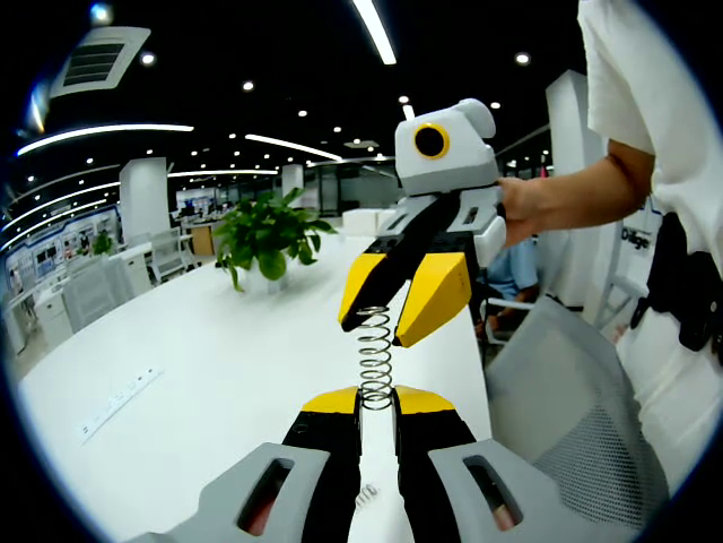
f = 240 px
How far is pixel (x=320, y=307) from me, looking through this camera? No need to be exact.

60 centimeters.

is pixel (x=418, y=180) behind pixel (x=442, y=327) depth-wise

No.

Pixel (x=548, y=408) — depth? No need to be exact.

20 centimeters.

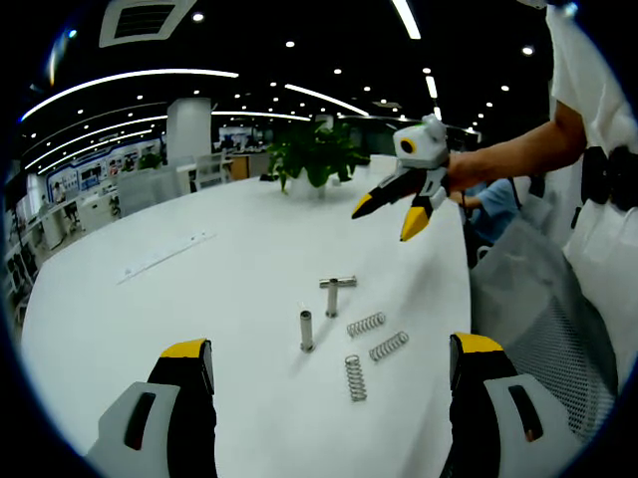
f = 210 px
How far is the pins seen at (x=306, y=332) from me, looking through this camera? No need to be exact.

21 centimeters.

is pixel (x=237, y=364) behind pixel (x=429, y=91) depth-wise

No.

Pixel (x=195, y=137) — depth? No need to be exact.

429 centimeters.

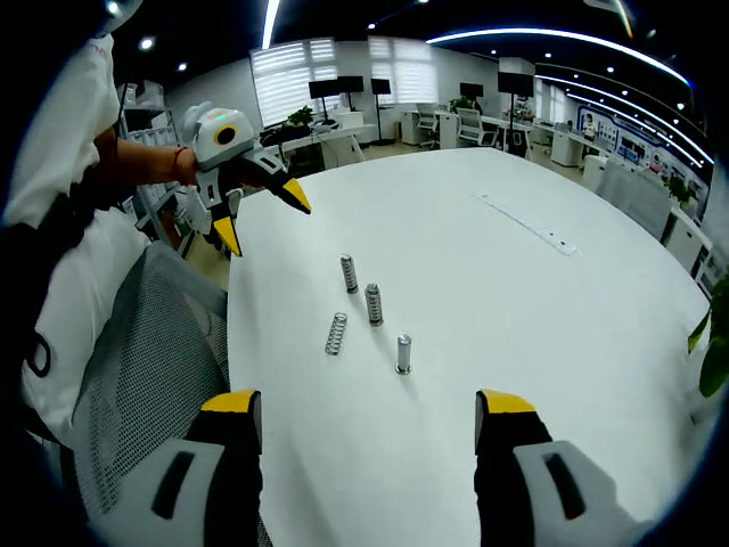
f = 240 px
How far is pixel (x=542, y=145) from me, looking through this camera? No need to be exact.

421 centimeters.

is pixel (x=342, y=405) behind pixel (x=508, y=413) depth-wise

Yes.

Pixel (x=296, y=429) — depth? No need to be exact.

20 centimeters.

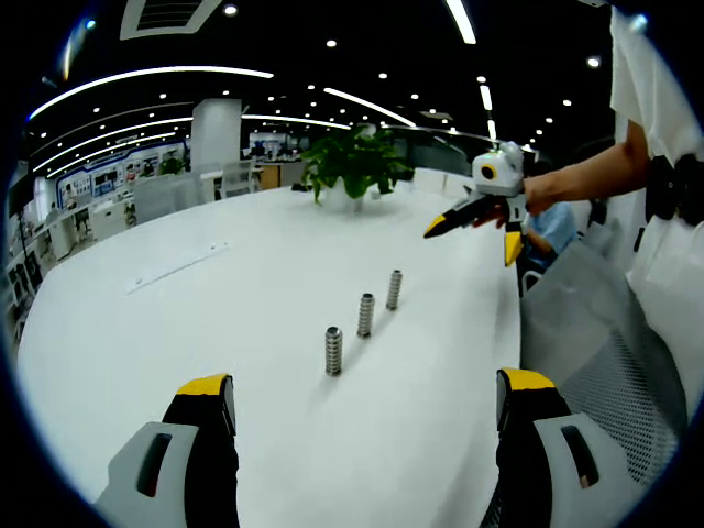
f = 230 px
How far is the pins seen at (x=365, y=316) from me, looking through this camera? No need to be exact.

26 centimeters.

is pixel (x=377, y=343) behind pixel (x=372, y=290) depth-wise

No.

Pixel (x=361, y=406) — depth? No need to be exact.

19 centimeters.

